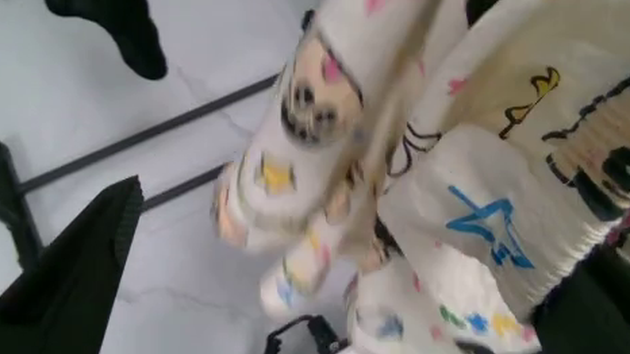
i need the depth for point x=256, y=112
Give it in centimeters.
roughly 92.5 cm

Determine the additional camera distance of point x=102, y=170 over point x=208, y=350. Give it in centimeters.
roughly 12.3 cm

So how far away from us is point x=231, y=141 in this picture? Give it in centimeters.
roughly 88.3 cm

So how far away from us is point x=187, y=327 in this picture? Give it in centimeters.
roughly 70.8 cm

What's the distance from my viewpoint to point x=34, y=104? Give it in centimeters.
roughly 86.8 cm

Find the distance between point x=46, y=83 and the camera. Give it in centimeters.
roughly 89.5 cm

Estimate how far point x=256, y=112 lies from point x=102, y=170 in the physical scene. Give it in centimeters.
roughly 33.0 cm

